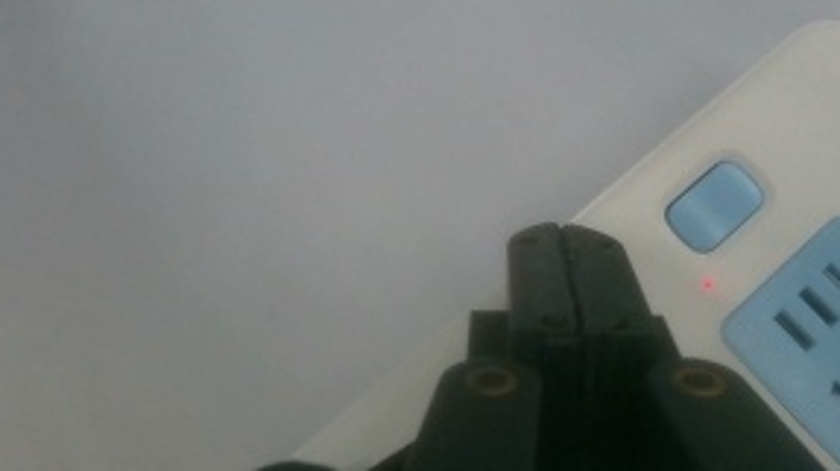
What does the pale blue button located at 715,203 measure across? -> 1.1 centimeters
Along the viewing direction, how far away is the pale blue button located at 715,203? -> 11.7 centimeters
